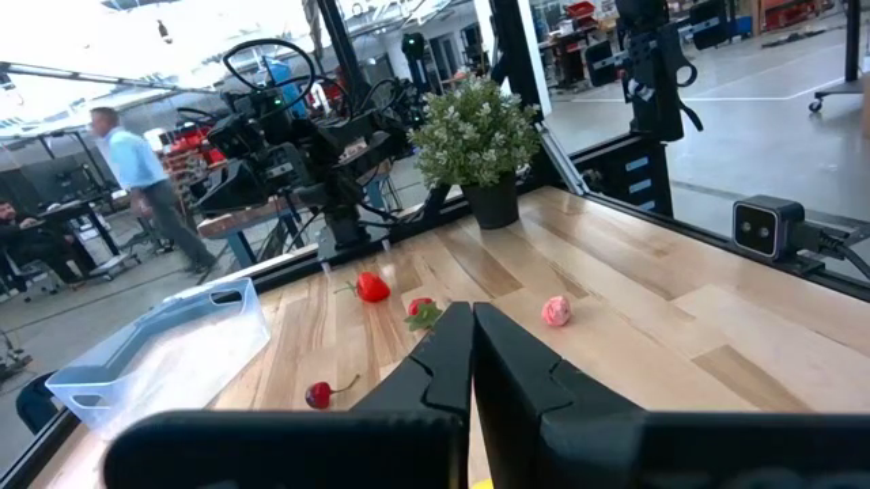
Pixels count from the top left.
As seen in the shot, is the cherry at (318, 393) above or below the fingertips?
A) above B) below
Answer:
B)
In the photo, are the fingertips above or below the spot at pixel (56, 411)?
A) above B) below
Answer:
A)
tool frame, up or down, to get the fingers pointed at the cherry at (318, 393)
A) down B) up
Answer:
A)
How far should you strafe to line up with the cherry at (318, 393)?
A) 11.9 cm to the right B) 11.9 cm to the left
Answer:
B)
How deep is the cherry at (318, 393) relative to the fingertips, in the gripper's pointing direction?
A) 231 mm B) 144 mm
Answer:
A)
